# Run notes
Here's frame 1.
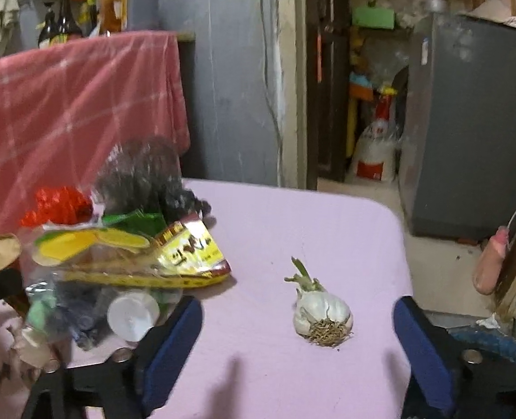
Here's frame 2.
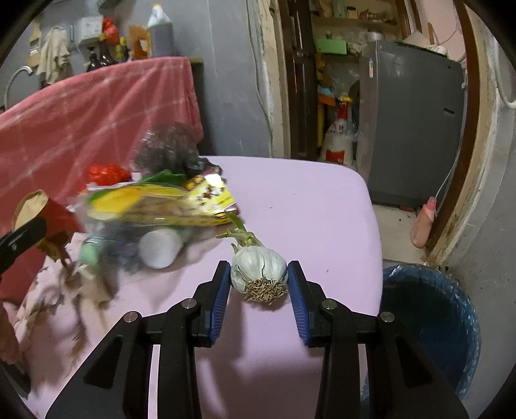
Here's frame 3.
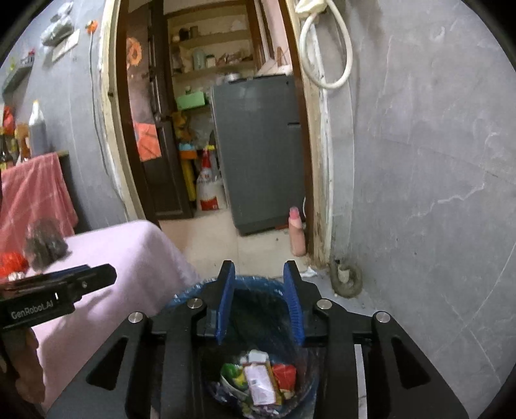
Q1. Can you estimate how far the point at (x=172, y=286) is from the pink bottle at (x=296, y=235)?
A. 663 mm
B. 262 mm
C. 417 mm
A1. A.

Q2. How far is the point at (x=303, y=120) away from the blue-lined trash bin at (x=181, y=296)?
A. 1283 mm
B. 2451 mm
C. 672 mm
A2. C.

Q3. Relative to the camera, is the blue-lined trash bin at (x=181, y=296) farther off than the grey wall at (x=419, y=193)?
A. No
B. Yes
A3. A.

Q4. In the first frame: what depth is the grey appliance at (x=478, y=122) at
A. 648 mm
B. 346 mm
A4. A.

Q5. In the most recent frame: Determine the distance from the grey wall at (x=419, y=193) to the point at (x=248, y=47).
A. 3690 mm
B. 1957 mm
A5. B.

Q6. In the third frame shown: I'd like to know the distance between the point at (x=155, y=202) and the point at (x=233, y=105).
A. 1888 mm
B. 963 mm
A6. B.

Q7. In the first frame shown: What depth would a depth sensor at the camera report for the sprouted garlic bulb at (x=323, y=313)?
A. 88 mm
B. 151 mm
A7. B.

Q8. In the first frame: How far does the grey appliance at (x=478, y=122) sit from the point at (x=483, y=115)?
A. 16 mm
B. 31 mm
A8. B.

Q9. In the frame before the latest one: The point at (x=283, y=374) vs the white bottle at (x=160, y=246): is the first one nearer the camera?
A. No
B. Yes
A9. B.

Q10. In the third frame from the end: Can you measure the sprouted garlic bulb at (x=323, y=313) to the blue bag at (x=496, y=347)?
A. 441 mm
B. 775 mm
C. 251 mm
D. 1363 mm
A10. C.

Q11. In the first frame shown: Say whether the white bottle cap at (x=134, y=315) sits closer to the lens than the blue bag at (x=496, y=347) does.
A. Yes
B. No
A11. A.

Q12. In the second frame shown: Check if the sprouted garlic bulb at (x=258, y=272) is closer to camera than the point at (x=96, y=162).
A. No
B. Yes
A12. B.

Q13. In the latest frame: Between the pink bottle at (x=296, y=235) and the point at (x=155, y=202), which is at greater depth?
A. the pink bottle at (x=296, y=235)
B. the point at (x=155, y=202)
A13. B.

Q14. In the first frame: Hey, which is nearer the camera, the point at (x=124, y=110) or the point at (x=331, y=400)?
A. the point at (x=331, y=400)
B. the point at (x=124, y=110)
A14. A.

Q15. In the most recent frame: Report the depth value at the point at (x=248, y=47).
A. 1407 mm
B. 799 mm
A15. A.

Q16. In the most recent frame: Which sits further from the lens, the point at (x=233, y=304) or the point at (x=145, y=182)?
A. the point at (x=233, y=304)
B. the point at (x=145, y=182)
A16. B.

